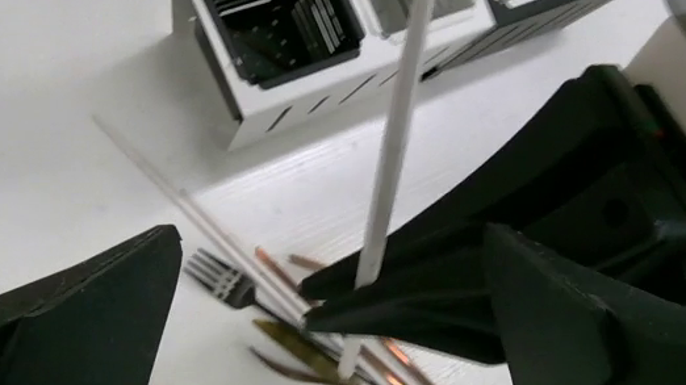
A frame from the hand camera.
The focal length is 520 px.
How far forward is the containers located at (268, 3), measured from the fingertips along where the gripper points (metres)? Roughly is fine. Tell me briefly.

Around 0.27 m forward.

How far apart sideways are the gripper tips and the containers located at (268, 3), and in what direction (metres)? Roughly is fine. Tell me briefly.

Best guess: 0.05 m to the left.

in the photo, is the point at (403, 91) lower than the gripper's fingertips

No.

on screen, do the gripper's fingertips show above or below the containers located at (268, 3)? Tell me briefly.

In the image, the gripper's fingertips are below the containers located at (268, 3).

